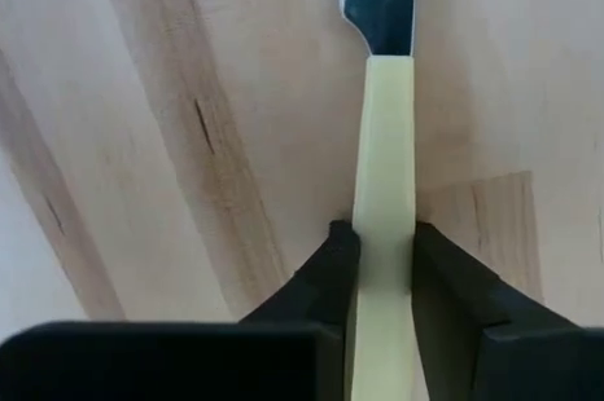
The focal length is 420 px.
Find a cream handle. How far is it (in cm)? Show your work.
Pixel: (384, 198)
Edges: (354, 228), (413, 228)
Size in the image = 413 - 354 = 59 px
Real size ≈ 1.3 cm
Distance = focal length * real size / size in the image = 420 * 1.3 / 59 = 9.3 cm
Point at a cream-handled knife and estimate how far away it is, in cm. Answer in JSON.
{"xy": [389, 101], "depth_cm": 8.3}
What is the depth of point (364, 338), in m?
0.097
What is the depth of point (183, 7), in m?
0.078
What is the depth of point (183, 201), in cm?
9.3
